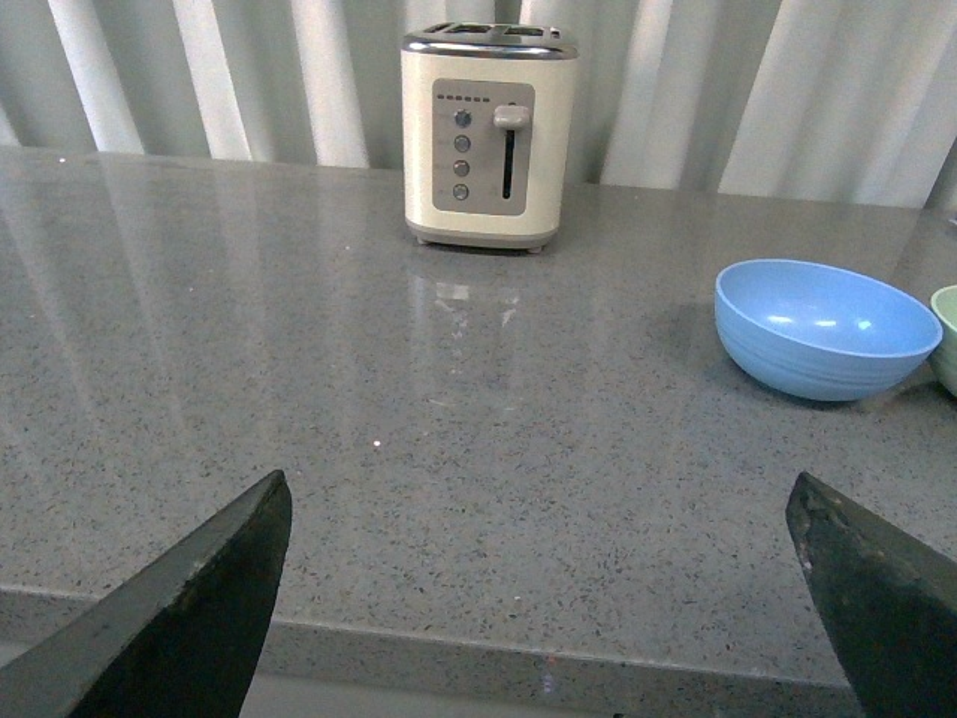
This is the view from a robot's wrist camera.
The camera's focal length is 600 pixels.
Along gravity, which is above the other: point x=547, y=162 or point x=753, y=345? Of point x=547, y=162 and point x=753, y=345, point x=547, y=162 is higher.
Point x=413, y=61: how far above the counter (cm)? Point x=413, y=61 is 16.7 centimeters above the counter.
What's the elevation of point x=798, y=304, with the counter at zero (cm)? Point x=798, y=304 is 3.0 centimeters above the counter.
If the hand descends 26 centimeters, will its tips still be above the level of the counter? nope
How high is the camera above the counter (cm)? The camera is 22.0 centimeters above the counter.
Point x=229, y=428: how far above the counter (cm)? Measured up from the counter, point x=229, y=428 is at 0.0 centimeters.
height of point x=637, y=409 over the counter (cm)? Measured up from the counter, point x=637, y=409 is at 0.0 centimeters.
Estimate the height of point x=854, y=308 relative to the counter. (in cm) Relative to the counter, the height of point x=854, y=308 is 3.8 centimeters.
